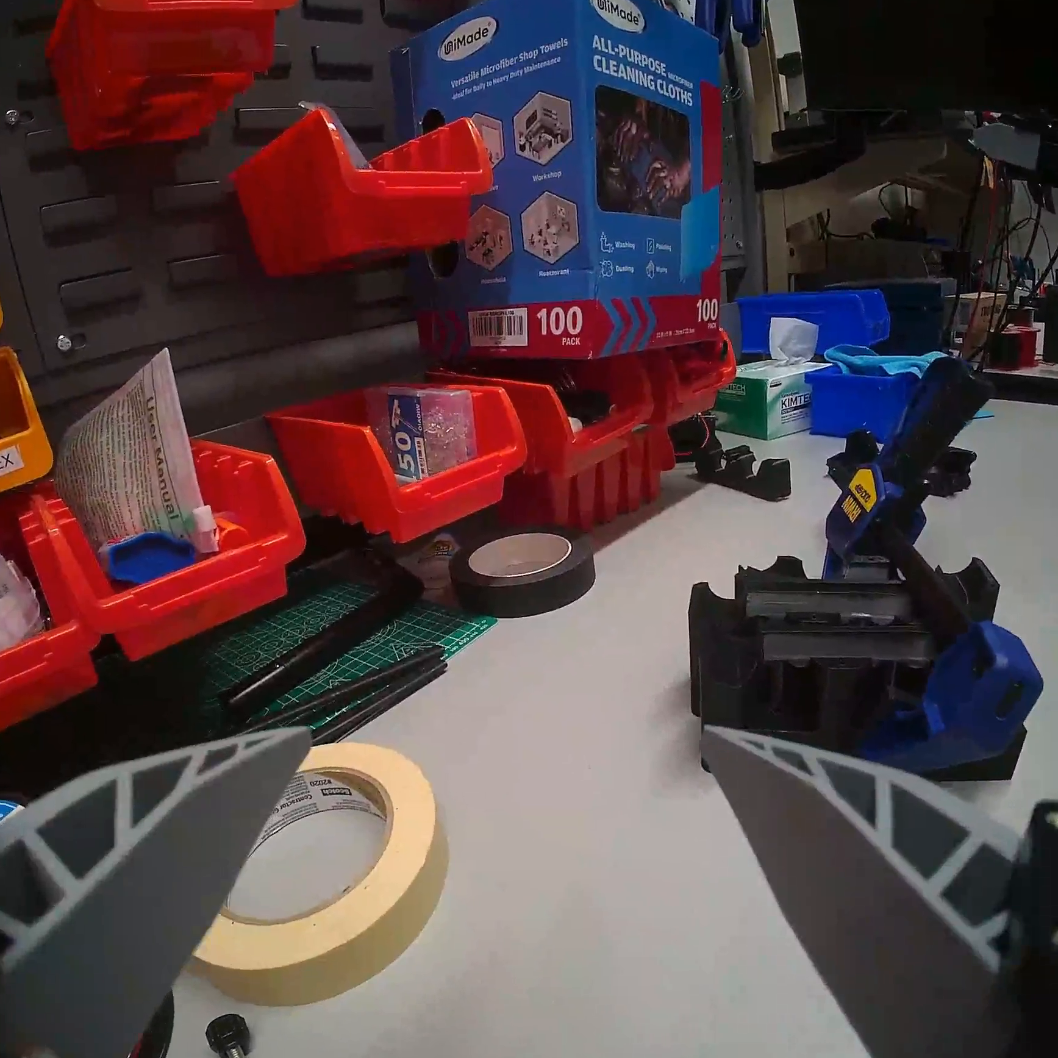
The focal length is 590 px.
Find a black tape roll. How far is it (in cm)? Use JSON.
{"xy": [533, 572], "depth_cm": 41.7}
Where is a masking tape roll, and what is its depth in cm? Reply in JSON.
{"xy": [305, 958], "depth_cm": 18.1}
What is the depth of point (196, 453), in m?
0.34
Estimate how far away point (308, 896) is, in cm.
23.0
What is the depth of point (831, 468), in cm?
55.8
